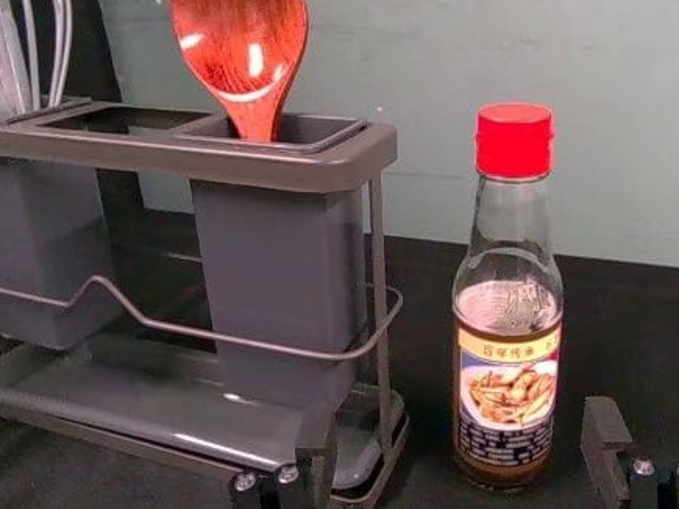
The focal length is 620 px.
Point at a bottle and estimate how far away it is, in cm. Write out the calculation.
Location: (506, 286)
Edges: (453, 296), (562, 296)
Apparent size = 562 - 453 = 109 px
Physical size ≈ 4.5 cm
Depth = focal length * physical size / apparent size = 620 * 4.5 / 109 = 25.6 cm
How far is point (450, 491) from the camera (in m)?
0.282
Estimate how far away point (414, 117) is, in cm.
81.4
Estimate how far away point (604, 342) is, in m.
0.390
